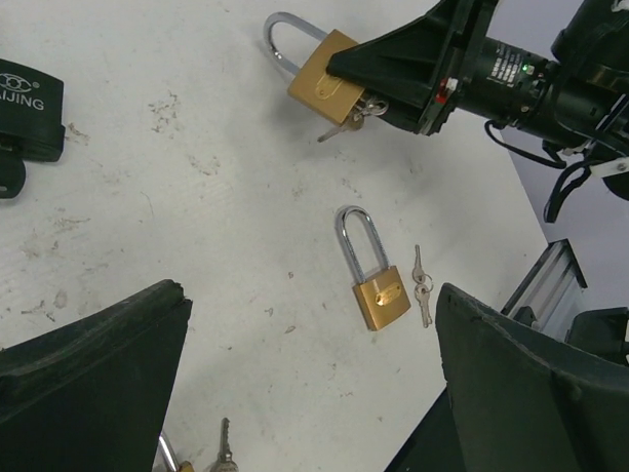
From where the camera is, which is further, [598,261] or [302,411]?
[598,261]

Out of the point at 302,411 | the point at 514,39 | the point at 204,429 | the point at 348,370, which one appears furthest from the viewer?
the point at 514,39

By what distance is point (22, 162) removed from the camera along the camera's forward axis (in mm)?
250

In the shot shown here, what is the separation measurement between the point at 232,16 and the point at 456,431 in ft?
1.505

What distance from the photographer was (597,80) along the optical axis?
0.955 feet

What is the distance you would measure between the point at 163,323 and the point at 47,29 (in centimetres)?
26.7

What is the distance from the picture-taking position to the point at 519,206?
67.2 cm

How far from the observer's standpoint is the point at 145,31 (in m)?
0.338

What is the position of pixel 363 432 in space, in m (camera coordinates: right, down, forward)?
(0.043, 0.171, 0.382)

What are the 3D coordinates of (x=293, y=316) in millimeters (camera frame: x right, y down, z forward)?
(-17, 66, 364)

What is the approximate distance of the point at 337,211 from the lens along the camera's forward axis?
0.422 meters

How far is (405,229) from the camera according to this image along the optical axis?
0.483 m

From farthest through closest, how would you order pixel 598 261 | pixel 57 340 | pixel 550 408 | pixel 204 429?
pixel 598 261, pixel 204 429, pixel 57 340, pixel 550 408

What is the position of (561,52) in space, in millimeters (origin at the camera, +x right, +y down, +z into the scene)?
(173, -128, 305)

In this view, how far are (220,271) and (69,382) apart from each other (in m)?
0.252

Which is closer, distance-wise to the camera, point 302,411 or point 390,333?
point 302,411

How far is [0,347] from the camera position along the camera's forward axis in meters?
0.240

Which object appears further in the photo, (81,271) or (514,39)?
(514,39)

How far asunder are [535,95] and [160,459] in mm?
353

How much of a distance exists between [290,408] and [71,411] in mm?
280

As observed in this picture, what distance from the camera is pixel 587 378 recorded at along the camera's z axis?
0.230 ft

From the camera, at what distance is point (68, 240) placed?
27.3 centimetres

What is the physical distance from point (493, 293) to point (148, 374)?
1.736ft
